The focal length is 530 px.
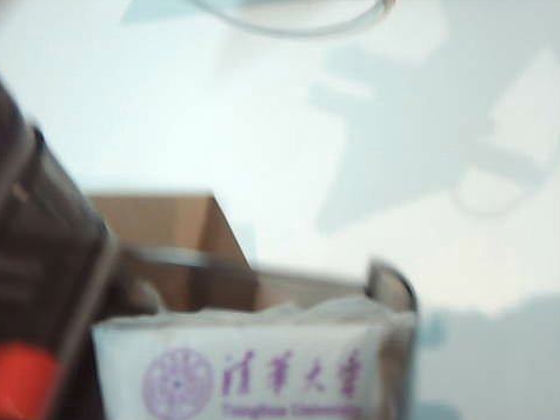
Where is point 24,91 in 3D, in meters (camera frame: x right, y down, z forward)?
(-0.224, -0.104, 0.497)

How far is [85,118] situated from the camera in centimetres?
45.9

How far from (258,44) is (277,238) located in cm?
20.7

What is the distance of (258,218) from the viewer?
1.194ft

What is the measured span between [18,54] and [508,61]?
17.31 inches

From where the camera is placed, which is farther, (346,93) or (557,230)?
(346,93)

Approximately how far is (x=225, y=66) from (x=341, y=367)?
1.379ft

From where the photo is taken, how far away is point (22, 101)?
1.599ft

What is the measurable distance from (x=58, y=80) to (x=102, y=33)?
2.65 inches

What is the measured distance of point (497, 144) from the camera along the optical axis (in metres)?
0.36

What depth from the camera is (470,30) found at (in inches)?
17.16

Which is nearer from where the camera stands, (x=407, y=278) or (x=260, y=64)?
(x=407, y=278)

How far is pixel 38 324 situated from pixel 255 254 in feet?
0.65

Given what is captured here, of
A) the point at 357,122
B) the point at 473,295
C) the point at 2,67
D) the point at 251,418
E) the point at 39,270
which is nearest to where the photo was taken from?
the point at 251,418

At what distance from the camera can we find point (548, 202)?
32.5cm

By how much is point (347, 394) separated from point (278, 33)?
0.44m

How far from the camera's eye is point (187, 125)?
432 mm

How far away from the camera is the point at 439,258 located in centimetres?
31.8

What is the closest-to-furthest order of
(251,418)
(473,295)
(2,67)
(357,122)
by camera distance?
1. (251,418)
2. (473,295)
3. (357,122)
4. (2,67)

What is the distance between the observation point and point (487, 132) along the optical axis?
0.37 meters

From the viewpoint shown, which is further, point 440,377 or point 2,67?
point 2,67

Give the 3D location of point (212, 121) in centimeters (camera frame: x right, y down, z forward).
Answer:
(-5.3, -6.9, 42.9)

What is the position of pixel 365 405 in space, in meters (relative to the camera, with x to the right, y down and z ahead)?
(0.013, 0.029, 0.077)
